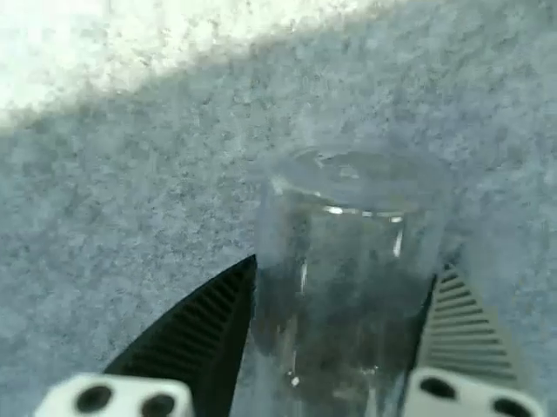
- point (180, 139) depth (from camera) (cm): 10
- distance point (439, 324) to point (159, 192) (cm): 8
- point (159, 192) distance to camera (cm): 11
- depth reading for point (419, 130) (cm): 10
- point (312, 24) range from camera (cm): 9
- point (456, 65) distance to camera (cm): 9
